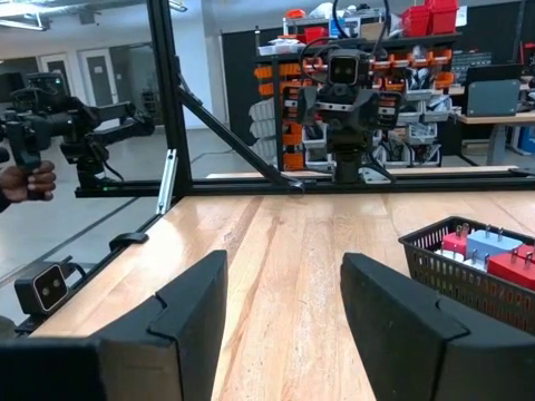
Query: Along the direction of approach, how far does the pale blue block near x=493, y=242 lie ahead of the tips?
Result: 0.252m forward.
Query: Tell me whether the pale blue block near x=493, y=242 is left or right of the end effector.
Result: For the pale blue block near x=493, y=242, it's right.
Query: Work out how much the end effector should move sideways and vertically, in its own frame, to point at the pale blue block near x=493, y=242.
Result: Move the gripper 0.256m right and 0.121m down.
